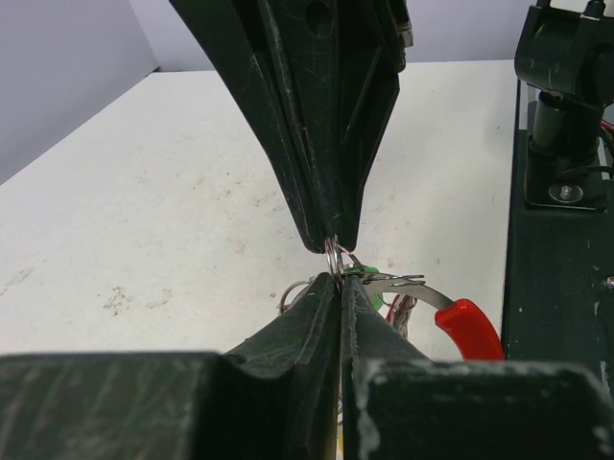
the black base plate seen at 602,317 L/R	Right
